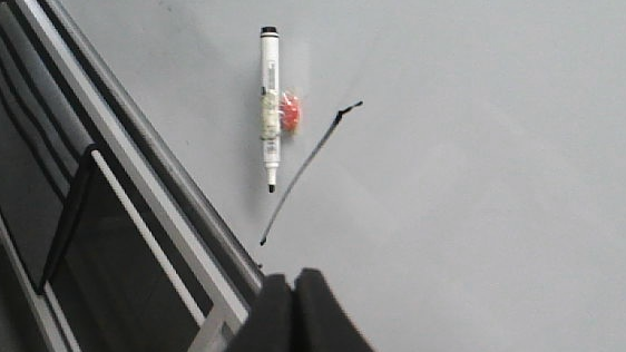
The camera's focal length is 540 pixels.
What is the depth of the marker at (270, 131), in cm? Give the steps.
Physical size ≈ 13.6 cm
Endpoints: (269, 27), (271, 192)
Size in the image = √((271 - 269)² + (192 - 27)²) = 165 px
Depth = focal length · physical size / size in the image = 540 · 13.6 / 165 = 44.5 cm
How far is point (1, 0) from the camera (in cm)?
89.3
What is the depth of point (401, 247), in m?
0.394
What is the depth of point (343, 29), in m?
0.417
